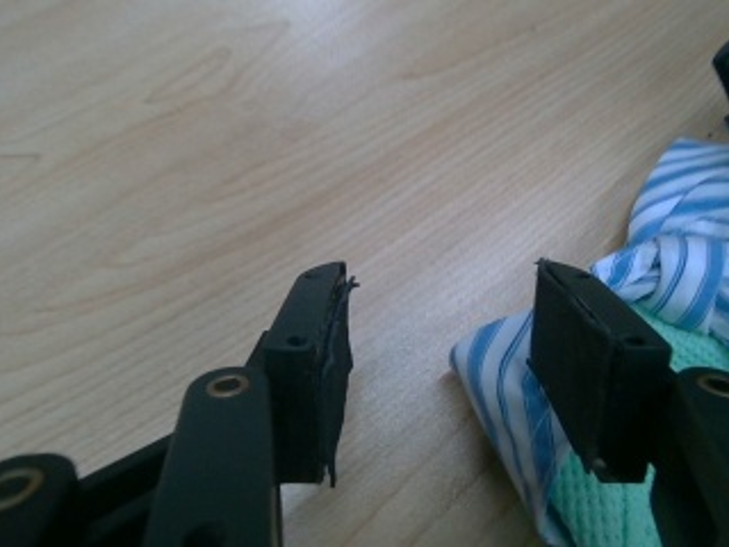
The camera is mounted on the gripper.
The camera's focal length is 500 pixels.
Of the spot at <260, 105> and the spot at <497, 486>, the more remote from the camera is the spot at <260, 105>.
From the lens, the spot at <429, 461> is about 126 mm away.
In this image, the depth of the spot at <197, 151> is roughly 166 mm.
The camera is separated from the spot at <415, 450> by 127 mm.
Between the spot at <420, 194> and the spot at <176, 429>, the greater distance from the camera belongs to the spot at <420, 194>.
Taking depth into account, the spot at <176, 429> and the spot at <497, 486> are 90 mm apart.
